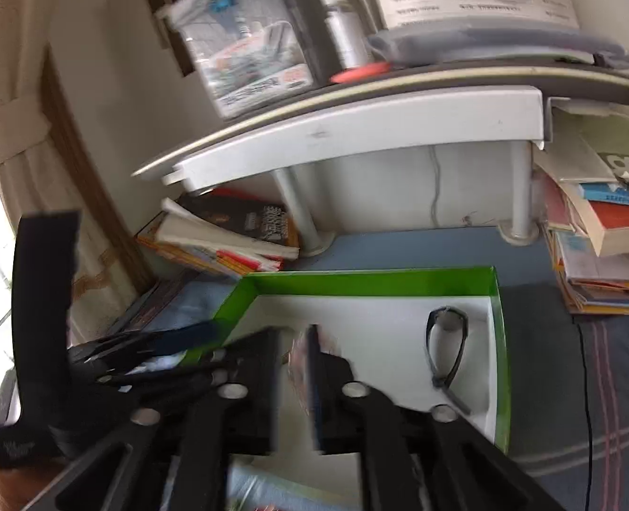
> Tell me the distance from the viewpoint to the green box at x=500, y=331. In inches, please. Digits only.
7.3
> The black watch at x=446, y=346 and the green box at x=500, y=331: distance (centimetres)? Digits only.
6.6
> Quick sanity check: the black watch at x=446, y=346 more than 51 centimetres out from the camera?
no
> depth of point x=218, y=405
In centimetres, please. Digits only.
6.6
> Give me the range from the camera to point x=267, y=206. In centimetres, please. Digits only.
52.1
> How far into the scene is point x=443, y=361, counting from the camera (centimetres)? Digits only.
23.4
